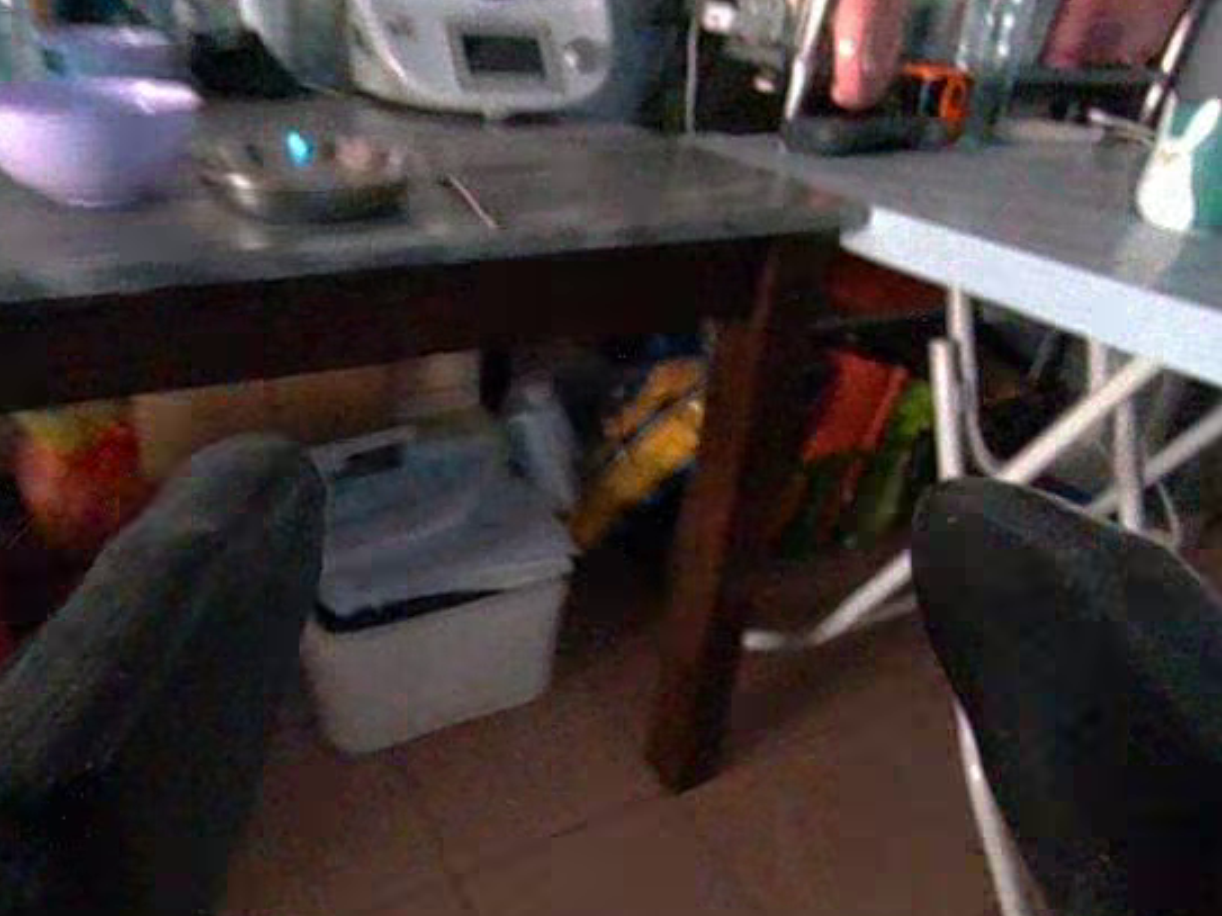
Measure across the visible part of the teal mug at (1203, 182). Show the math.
Physical span ≈ 9.7 cm
Endpoints: (1203, 102), (1203, 230)
Span in the image = 230 - 102 = 128 px
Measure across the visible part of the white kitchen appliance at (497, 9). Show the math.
Physical span ≈ 28.7 cm
Endpoints: (347, 9), (608, 9)
Span in the image = 608 - 347 = 261 px
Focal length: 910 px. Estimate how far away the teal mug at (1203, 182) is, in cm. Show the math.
Distance = focal length × physical span / span in the image = 910 × 9.7 / 128 = 69.0 cm
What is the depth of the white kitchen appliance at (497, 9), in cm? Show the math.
Distance = focal length × physical span / span in the image = 910 × 28.7 / 261 = 100.1 cm
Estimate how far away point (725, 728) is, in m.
1.162
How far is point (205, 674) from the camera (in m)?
0.070
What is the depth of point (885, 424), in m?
1.349
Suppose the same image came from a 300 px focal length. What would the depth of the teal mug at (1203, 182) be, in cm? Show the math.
Distance = focal length × physical span / span in the image = 300 × 9.7 / 128 = 22.7 cm
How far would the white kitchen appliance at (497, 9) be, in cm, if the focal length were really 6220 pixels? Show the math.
Distance = focal length × physical span / span in the image = 6220 × 28.7 / 261 = 684.0 cm
